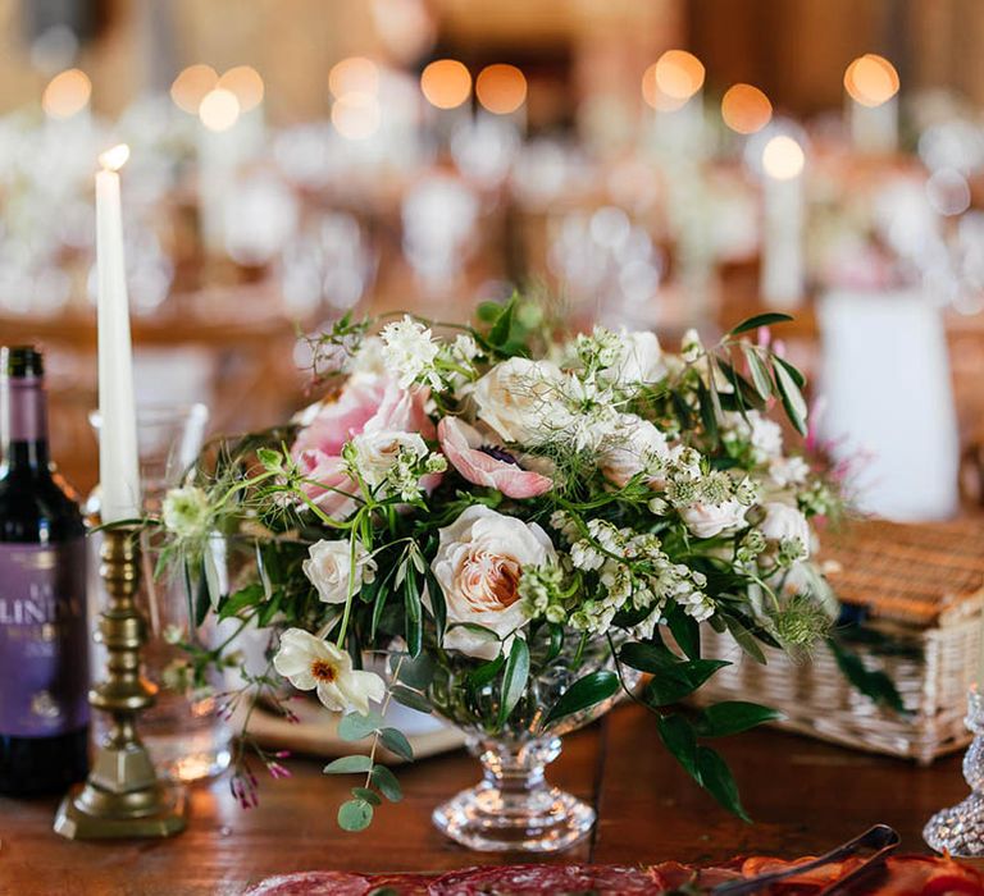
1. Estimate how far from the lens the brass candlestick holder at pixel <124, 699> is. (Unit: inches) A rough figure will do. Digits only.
57
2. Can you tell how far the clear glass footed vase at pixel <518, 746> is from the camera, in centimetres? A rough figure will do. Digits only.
143
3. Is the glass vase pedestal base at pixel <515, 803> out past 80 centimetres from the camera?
yes
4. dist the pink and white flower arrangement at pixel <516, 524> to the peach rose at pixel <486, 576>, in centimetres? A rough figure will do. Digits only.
4
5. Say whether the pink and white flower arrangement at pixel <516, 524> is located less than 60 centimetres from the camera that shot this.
no
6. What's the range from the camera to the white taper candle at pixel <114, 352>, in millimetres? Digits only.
1402
